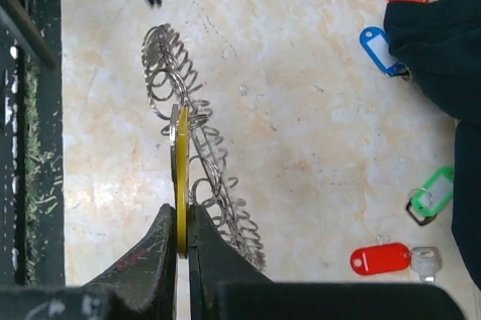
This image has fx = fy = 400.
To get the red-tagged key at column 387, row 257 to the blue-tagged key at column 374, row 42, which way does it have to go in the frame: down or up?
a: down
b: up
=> b
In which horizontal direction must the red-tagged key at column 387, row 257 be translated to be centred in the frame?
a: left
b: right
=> a
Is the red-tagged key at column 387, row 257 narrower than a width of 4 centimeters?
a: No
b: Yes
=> b
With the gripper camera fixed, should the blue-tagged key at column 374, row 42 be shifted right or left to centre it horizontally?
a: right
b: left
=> b
